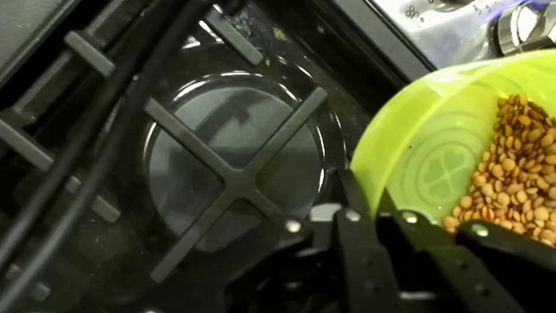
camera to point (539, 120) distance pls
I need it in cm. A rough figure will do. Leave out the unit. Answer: 19
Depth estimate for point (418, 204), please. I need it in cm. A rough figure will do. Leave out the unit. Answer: 20
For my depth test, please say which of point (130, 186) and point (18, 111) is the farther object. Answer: point (130, 186)
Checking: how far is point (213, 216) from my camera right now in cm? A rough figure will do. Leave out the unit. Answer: 25
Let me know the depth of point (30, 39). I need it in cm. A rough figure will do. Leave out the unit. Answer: 23
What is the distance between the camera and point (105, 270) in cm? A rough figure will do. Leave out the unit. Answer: 31
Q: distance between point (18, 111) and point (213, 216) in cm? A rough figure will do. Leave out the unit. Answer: 13
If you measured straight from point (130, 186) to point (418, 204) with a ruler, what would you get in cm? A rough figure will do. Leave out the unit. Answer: 20
